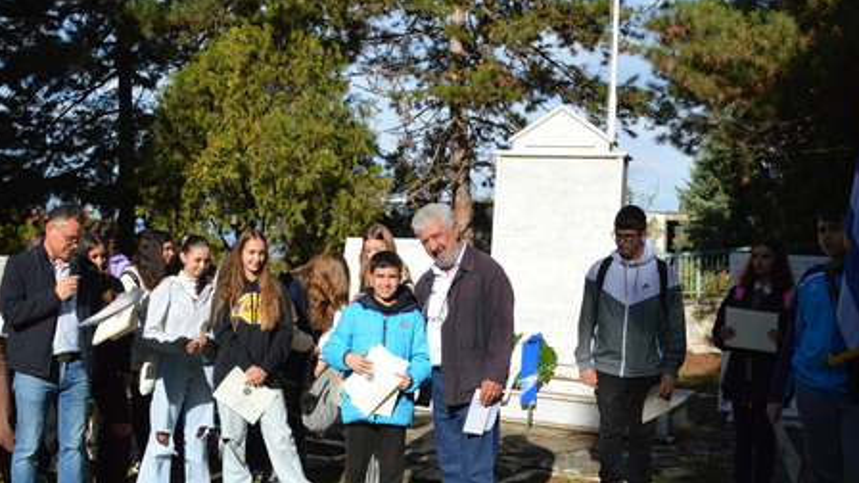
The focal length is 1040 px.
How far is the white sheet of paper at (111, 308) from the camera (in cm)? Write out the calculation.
Opposite edges: (79, 324), (144, 291)
Real span ≈ 40.0 cm
Span in pixels = √((144 − 79)² + (324 − 291)²) = 73 px
Depth = focal length × real span ÷ span in pixels = 1040 × 40.0 ÷ 73 = 569.9 cm
